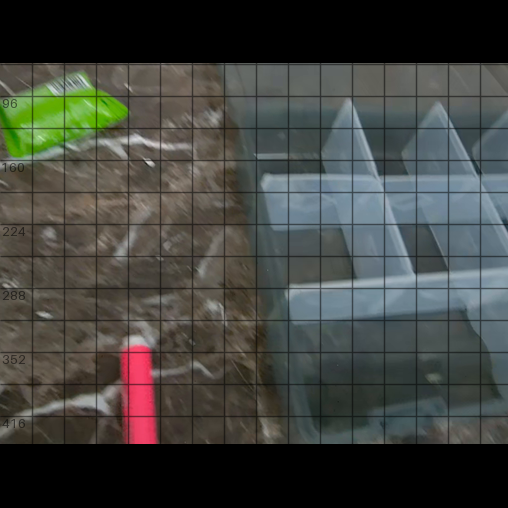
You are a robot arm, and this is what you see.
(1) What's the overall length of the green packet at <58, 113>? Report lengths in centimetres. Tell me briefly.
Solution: 7 cm end to end.
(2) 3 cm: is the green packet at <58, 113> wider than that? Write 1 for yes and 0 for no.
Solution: 1
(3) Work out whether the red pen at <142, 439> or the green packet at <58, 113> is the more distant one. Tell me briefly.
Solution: Looks like the green packet.
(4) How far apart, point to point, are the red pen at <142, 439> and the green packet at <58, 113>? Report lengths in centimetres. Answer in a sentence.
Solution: The distance is about 20 cm.
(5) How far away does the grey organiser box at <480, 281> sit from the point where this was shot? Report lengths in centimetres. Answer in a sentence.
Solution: The depth is 24 cm.
